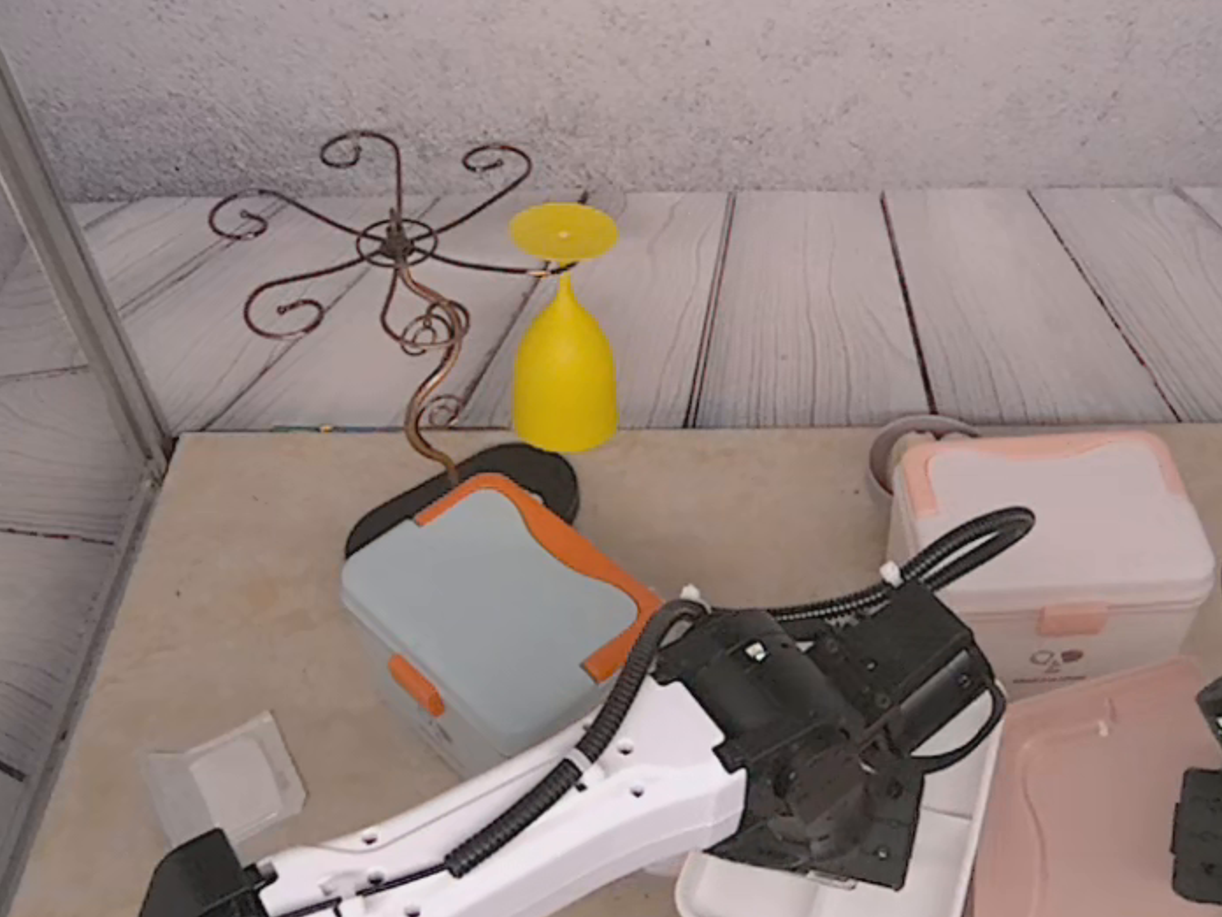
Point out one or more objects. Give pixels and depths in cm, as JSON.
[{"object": "grey round object behind box", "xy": [885, 434], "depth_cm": 114.6}, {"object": "yellow plastic wine glass", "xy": [567, 390], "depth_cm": 98.3}, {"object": "brown wire glass rack", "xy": [401, 245], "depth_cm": 92.4}]
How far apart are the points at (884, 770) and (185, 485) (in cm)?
78.9
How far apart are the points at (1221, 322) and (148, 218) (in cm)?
92.7
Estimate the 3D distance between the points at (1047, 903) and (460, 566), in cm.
45.3
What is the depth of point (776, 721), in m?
0.527
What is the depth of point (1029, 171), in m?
1.068
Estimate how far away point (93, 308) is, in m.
1.131
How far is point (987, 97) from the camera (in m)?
1.016
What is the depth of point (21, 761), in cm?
105.8
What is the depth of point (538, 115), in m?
1.030
